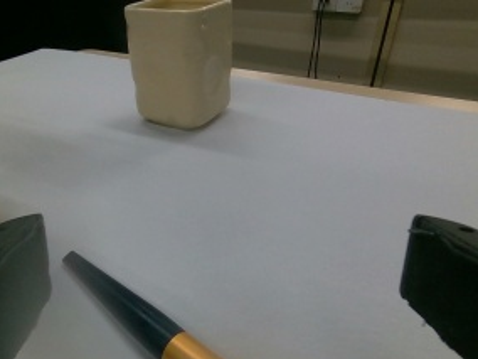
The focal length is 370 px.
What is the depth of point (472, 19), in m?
1.157
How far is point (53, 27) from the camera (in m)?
1.163
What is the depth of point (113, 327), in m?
0.182
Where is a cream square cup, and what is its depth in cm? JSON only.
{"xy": [177, 29], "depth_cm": 30.3}
